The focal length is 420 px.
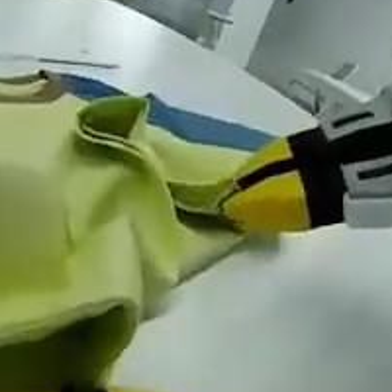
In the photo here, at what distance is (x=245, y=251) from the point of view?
0.250 metres

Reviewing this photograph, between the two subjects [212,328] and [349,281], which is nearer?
[212,328]

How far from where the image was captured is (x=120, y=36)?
2.090 ft

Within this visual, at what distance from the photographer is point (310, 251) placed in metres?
0.289

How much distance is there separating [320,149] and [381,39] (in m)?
4.912

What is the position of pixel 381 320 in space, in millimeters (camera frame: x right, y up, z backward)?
(134, -82, -260)

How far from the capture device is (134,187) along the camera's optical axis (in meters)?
0.200

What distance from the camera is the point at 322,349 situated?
0.205m

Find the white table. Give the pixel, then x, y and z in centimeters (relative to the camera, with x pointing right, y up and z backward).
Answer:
[357,381], at (9.3, -9.5, -19.6)

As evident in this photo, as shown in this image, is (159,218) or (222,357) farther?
(159,218)

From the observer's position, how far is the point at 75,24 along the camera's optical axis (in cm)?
59.7

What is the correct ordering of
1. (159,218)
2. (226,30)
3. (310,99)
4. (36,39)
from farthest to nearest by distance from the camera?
(226,30) → (310,99) → (36,39) → (159,218)

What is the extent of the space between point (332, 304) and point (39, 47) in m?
0.383

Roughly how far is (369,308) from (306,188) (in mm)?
122

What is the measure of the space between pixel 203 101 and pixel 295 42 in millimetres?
4820

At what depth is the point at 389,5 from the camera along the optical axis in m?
4.107

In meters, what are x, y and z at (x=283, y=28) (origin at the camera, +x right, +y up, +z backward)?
(1.190, 2.052, -4.830)

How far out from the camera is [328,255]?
0.980 feet
